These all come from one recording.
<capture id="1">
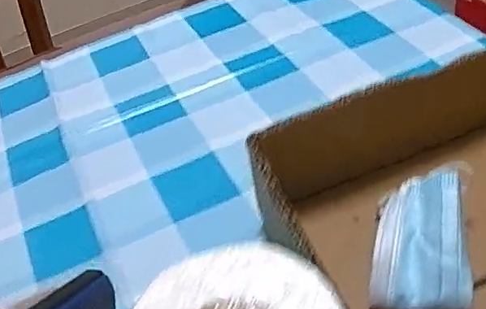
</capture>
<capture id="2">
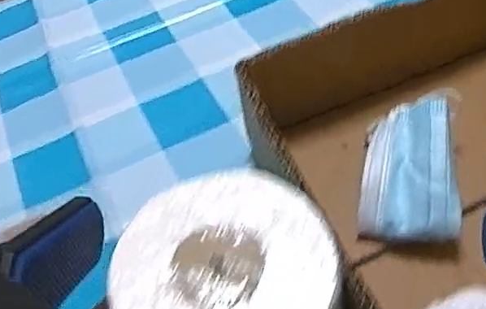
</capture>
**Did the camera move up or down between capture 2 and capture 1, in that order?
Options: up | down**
up

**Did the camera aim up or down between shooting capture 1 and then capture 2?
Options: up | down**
down

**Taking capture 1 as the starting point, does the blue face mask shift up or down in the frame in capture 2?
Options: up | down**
up

